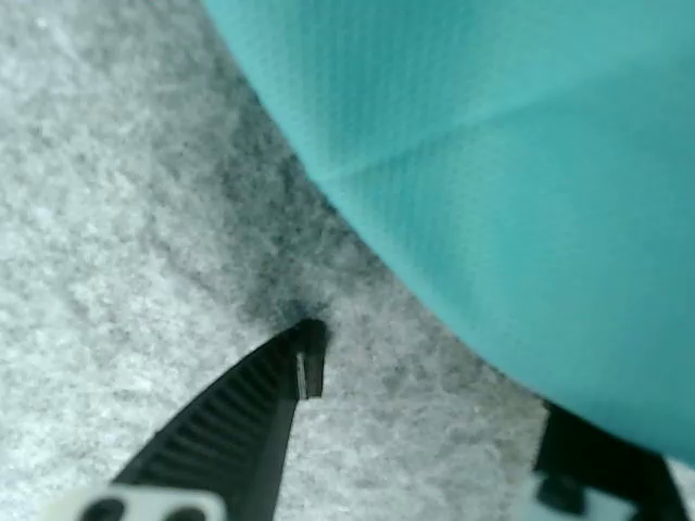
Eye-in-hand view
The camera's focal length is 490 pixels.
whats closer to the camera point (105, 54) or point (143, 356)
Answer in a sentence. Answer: Of point (105, 54) and point (143, 356), the camera is closer to point (105, 54).
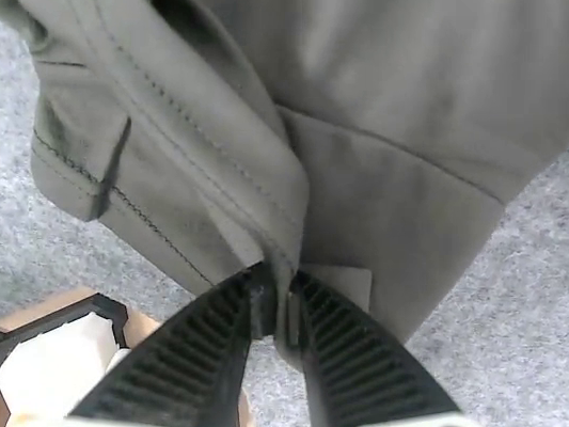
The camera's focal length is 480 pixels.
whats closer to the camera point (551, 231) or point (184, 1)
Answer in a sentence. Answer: Of point (551, 231) and point (184, 1), the camera is closer to point (184, 1).
